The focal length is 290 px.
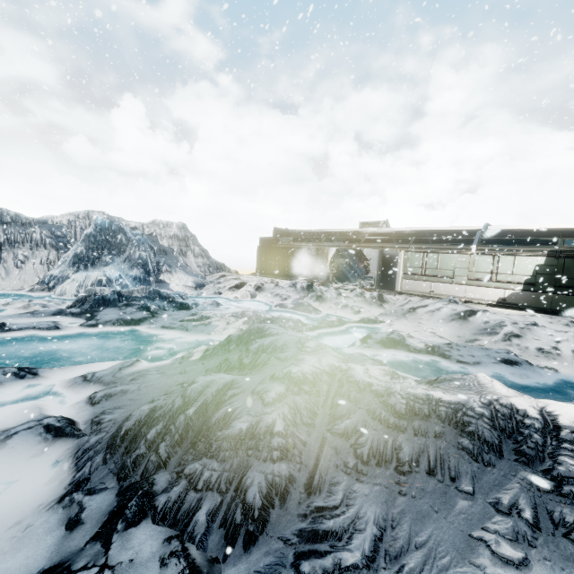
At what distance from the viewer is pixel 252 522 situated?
8.92 ft

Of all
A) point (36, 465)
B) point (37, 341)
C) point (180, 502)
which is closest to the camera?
point (180, 502)

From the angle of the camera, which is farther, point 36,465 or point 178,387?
point 178,387

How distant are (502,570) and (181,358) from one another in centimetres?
717

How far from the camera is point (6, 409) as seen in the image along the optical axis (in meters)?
5.41

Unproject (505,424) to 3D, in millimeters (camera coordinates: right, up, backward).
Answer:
(2335, -1472, -3068)

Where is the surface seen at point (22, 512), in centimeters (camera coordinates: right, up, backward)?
(-308, -263, -334)

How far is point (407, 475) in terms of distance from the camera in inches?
113

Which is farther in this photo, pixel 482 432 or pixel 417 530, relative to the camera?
pixel 482 432

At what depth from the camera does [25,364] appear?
7.60 metres

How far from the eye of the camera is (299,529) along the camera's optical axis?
8.64 feet

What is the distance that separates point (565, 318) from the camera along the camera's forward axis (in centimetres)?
1333

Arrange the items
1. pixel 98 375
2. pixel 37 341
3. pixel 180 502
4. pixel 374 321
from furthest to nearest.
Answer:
1. pixel 374 321
2. pixel 37 341
3. pixel 98 375
4. pixel 180 502

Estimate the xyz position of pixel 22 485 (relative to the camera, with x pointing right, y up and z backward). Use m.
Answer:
(-3.47, -2.61, -3.77)

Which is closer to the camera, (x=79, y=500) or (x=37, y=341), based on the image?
(x=79, y=500)

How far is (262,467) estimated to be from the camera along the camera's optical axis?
122 inches

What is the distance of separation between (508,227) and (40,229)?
32.5m

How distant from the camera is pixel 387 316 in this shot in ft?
49.0

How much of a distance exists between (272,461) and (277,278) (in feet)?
73.4

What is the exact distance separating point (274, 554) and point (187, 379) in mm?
3706

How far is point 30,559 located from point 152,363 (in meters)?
5.15

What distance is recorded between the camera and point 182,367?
6.82 meters

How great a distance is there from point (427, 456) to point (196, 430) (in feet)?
9.07
